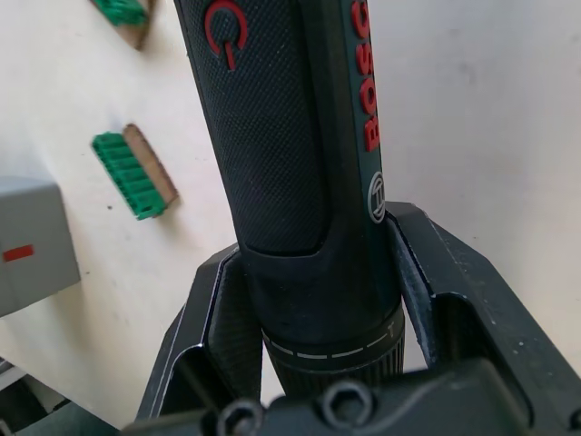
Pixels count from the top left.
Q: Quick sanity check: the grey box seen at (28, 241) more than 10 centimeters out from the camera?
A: yes
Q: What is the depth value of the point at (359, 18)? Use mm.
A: ~61 millimeters
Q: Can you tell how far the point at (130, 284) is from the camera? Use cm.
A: ~22.2 centimeters
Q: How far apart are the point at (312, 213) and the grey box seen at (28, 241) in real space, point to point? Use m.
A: ~0.239 meters
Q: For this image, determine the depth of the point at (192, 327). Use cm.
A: ~6.5 centimeters
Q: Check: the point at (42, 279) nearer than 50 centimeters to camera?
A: yes
